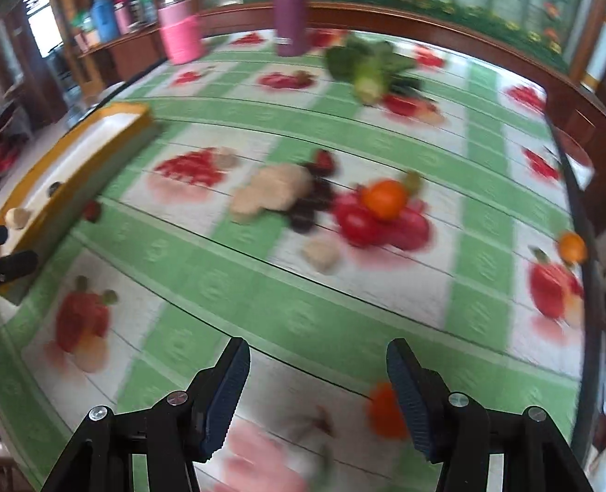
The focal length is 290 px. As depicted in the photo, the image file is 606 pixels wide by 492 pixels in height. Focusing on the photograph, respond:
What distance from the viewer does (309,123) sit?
30.2cm

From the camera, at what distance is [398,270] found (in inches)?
7.93

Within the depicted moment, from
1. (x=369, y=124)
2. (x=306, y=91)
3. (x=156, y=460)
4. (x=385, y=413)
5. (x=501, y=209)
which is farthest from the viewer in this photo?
(x=306, y=91)

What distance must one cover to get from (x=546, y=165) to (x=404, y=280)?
299 mm

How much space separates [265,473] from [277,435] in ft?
0.090

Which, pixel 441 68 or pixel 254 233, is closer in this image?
pixel 254 233

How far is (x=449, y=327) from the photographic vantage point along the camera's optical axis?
17.5cm

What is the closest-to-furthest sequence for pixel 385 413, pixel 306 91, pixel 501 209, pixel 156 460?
pixel 156 460
pixel 385 413
pixel 501 209
pixel 306 91

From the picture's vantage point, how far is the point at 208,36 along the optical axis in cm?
56.3

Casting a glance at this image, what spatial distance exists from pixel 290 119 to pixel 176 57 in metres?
0.389

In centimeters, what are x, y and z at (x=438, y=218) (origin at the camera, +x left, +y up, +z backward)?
(-11.6, 2.5, -22.5)

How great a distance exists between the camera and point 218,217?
0.773 feet

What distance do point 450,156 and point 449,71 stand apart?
266 mm

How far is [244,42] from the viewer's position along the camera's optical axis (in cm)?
50.8

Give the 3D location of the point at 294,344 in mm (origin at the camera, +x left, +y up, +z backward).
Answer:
(6, -63, -176)

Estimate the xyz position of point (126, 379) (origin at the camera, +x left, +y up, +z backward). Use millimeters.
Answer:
(132, -95, -164)

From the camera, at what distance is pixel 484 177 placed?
0.833 ft

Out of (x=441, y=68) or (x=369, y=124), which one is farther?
(x=441, y=68)

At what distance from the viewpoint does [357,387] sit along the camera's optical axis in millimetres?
159

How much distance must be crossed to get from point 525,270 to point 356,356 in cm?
17.0

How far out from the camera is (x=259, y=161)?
269 mm

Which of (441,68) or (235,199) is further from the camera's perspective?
(441,68)

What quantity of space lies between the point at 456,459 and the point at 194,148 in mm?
334
